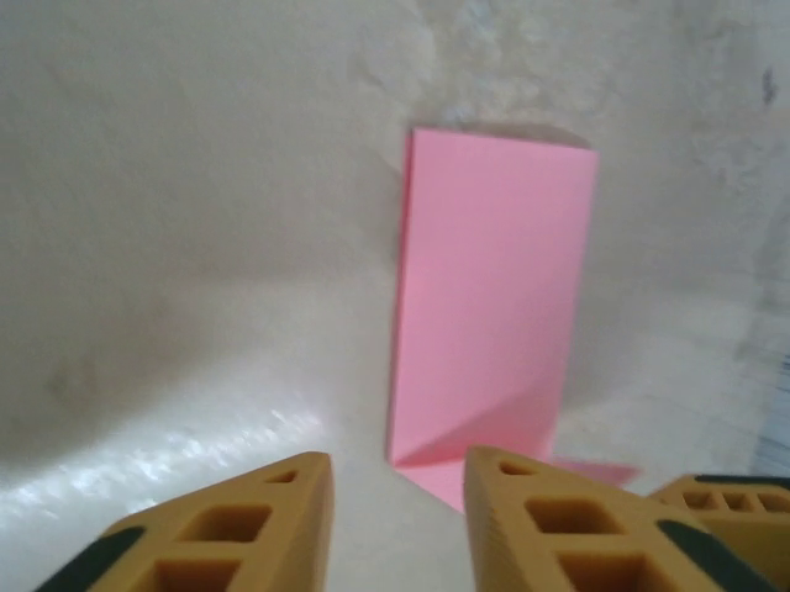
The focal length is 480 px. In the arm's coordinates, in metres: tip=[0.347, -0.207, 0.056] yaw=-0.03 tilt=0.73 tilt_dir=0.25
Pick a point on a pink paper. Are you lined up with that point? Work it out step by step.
Pink paper: at (498, 209)
Where the gripper would land, going straight down: (288, 392)
Gap right in the picture ≈ 0.080 m
Gap up in the picture ≈ 0.042 m
Picture right, in the arm's axes = (cos(yaw), sin(yaw)) = (cos(-0.03), sin(-0.03)) = (1.000, -0.030)
Picture up, in the arm's axes = (-sin(yaw), cos(yaw)) = (0.030, 1.000)
Move = gap right × picture right + gap up × picture up = 0.080 × (1.000, -0.030) + 0.042 × (0.030, 1.000) = (0.081, 0.040) m
Target = tip + move = (0.347, -0.207) + (0.081, 0.040) = (0.428, -0.167) m
Distance to move = √(0.081² + 0.040²) = 0.090 m
Lined up (within 0.02 m)? 0.090 ≥ 0.02, so no
